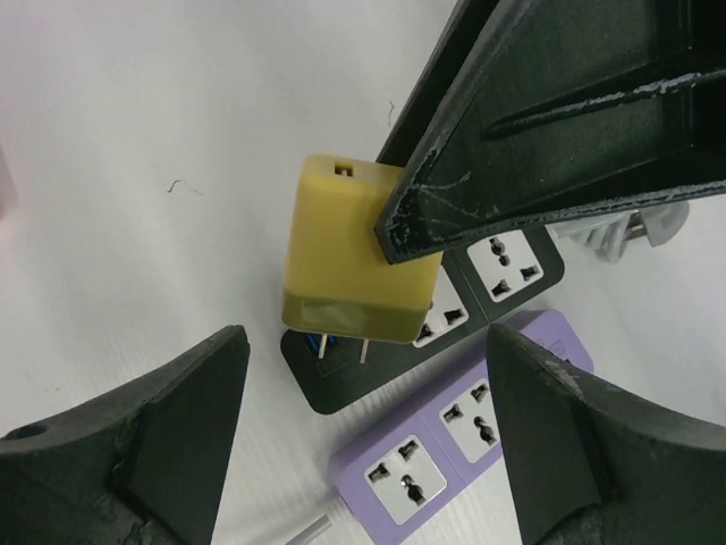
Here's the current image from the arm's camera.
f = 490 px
> Held up as a printed transparency and seen from its reverse side, which side of the yellow plug at pixel x=339, y=244 would the black socket strip at pixel x=520, y=267 be on, right or left?
(A) right
(B) left
B
> If the image were rotated by 180 degrees, would the yellow plug at pixel x=339, y=244 lie to the right or left of the black socket strip at pixel x=520, y=267?
(A) right
(B) left
A
